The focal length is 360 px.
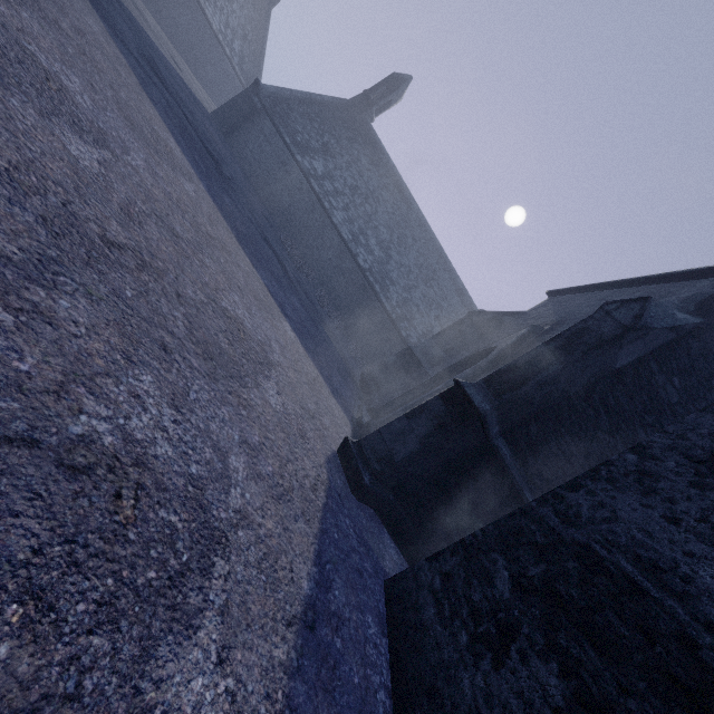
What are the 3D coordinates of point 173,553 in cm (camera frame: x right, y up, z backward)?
(-104, -111, -202)

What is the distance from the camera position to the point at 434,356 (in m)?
13.0

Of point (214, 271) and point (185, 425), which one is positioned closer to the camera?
point (185, 425)

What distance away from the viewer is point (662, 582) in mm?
2900

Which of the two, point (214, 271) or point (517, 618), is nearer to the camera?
point (517, 618)

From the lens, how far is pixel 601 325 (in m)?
5.44

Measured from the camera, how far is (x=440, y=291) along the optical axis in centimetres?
2469

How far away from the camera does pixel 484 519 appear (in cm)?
630

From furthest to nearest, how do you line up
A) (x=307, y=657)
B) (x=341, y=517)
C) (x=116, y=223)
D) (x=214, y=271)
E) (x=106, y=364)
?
(x=214, y=271) → (x=341, y=517) → (x=116, y=223) → (x=307, y=657) → (x=106, y=364)

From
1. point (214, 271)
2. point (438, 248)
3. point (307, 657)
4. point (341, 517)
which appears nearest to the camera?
point (307, 657)

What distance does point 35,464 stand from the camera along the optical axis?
1611 mm

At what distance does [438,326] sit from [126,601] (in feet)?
74.4

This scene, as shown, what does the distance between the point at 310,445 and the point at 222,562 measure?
2779 mm

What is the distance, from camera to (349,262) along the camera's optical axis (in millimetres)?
20594

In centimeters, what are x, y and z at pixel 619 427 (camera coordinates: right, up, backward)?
(468, -126, -636)

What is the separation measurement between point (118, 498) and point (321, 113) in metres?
26.5

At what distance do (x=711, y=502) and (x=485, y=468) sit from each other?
316cm

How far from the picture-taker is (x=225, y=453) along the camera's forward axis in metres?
3.04

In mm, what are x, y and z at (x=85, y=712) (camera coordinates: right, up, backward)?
(-992, -1298, -1304)

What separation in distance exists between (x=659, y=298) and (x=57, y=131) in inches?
381

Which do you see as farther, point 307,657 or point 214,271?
point 214,271

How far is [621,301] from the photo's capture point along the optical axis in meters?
5.46

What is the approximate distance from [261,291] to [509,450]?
5.79 metres
